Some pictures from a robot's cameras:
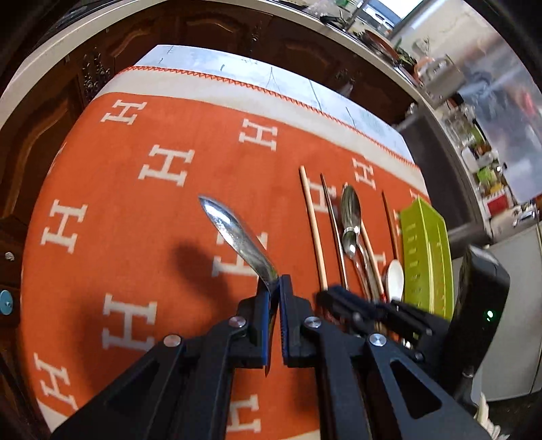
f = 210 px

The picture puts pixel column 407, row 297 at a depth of 24 centimeters.
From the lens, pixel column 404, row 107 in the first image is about 70 centimeters away.
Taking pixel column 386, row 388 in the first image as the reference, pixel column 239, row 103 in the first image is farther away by 20 centimeters.
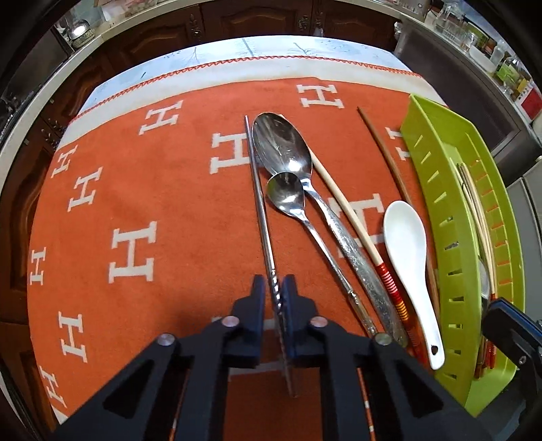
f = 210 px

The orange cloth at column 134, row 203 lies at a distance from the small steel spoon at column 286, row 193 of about 12 centimeters.
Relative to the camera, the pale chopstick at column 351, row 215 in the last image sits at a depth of 14 centimeters.
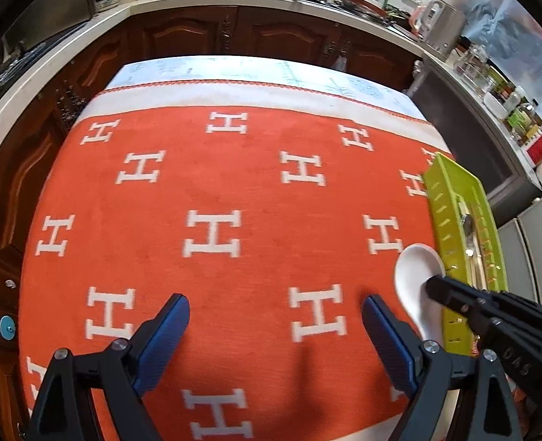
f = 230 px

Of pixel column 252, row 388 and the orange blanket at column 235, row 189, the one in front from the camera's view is pixel column 252, row 388.
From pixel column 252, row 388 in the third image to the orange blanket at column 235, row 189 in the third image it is 17 centimeters.
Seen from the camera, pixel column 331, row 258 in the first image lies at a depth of 21 centimeters.
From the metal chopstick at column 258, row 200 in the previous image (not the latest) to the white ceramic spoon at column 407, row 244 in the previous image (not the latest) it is 11 centimeters.
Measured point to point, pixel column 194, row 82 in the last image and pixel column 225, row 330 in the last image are 34 centimeters apart.
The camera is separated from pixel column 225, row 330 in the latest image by 16 centimeters.
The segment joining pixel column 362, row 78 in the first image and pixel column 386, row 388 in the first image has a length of 92 centimeters.
